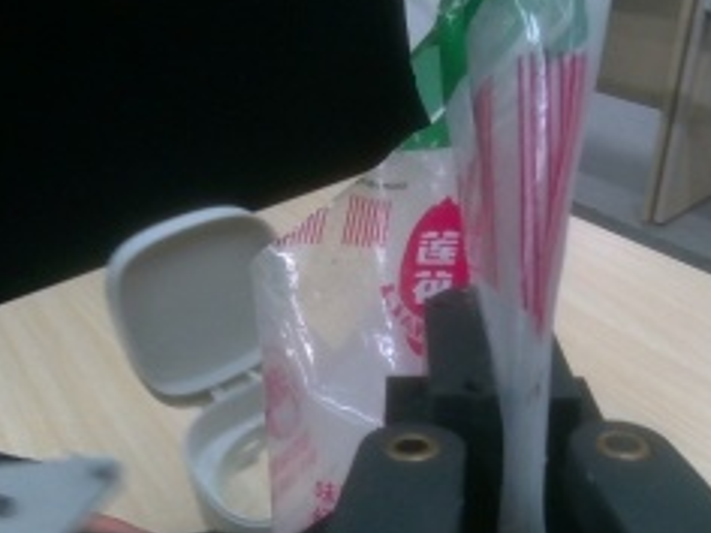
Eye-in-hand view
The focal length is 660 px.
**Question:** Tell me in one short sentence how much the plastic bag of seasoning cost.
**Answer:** The photo doesn't show what the bag cost, so I can't tell.

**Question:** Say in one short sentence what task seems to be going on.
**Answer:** The gripper is holding a printed plastic bag near an open grey container, seemingly to pour the bag's contents into it.

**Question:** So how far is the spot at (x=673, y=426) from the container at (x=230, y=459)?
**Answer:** 26.9 cm

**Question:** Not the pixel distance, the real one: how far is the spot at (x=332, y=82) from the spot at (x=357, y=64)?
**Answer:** 4.3 cm

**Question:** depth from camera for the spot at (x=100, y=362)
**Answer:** 48.2 cm

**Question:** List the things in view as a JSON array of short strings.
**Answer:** ["clear plastic bag with red and green printing", "grey container with an open lid", "black gripper", "light wooden table", "large black object", "grey floor"]

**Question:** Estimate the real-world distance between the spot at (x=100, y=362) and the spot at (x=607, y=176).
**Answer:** 197.6 cm

